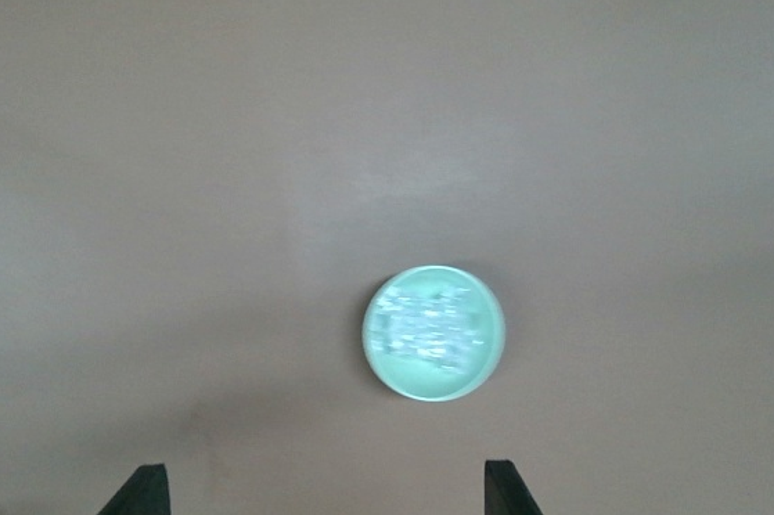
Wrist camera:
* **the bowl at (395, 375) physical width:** 14 cm
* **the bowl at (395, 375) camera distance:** 54 cm
